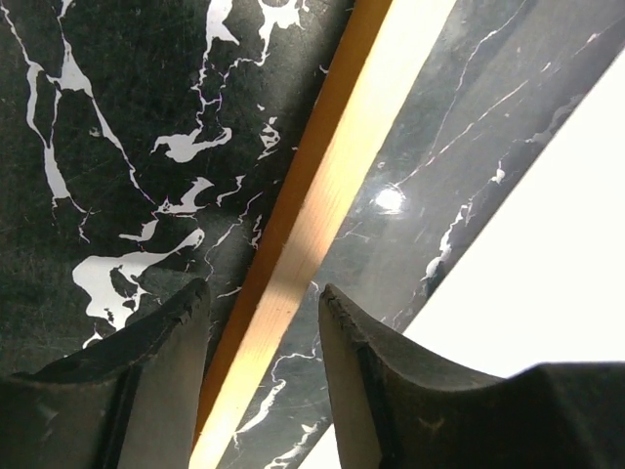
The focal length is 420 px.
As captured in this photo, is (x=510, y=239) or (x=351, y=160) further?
(x=510, y=239)

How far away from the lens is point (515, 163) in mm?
161

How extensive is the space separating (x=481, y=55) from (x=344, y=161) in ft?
0.175

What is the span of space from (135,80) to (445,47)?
0.292ft

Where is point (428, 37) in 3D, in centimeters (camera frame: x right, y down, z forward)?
(2.9, -5.0, 11.1)

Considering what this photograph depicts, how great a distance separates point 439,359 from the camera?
84mm

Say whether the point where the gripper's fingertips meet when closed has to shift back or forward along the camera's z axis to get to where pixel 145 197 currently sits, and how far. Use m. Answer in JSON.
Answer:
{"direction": "back", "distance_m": 0.019}

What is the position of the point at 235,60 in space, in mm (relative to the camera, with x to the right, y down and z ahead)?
(-21, -47, 113)

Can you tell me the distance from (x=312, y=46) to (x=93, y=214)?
0.084 metres

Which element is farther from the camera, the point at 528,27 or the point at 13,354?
the point at 13,354

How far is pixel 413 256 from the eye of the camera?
0.578 feet

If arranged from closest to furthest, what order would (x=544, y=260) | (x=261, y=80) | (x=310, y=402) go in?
(x=261, y=80) → (x=544, y=260) → (x=310, y=402)

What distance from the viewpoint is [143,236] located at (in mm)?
137

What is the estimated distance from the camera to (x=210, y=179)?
0.132 m

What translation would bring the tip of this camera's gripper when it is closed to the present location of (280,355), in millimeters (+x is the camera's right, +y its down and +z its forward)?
(3, 36, 45)

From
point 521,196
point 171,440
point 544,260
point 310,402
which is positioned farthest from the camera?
point 310,402

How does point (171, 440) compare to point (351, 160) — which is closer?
point (171, 440)

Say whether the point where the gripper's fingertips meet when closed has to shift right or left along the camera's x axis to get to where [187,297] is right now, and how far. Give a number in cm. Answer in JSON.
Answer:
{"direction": "left", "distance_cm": 1.8}

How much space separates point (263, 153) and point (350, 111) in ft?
0.102

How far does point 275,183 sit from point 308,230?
0.062 feet

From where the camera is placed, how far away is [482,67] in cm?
13.4

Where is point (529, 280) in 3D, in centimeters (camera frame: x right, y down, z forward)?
(10.0, 2.2, 20.5)

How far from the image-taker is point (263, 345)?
162mm

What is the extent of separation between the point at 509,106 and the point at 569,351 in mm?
174

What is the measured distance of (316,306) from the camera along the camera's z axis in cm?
18.0

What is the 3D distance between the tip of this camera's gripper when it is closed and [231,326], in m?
0.029

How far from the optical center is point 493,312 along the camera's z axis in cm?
21.4
